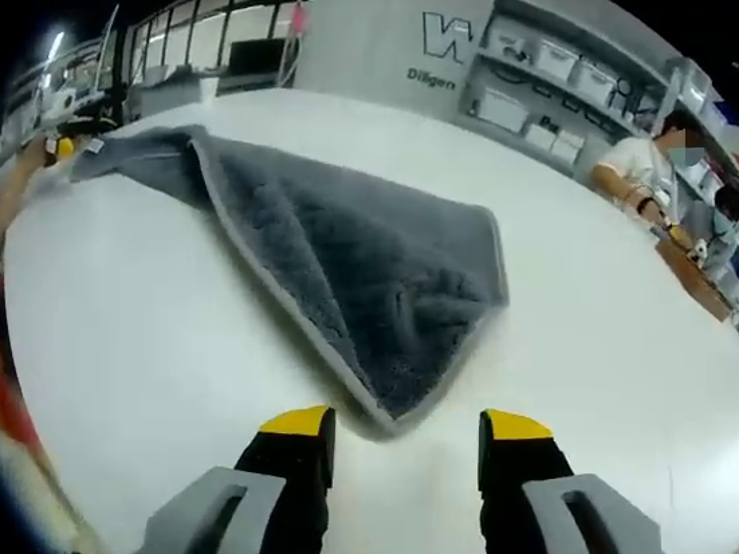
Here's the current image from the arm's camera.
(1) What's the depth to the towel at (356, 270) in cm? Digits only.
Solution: 18.2
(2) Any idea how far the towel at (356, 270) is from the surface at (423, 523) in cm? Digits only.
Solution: 15.1
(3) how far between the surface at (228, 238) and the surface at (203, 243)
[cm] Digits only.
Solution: 2.3
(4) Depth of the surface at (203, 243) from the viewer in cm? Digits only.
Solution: 20.6
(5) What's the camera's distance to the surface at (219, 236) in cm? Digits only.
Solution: 21.6
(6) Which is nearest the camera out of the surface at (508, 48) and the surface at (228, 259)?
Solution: surface at (228, 259)
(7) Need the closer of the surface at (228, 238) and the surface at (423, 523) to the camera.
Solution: surface at (423, 523)
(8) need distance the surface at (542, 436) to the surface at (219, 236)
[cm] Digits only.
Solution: 25.1
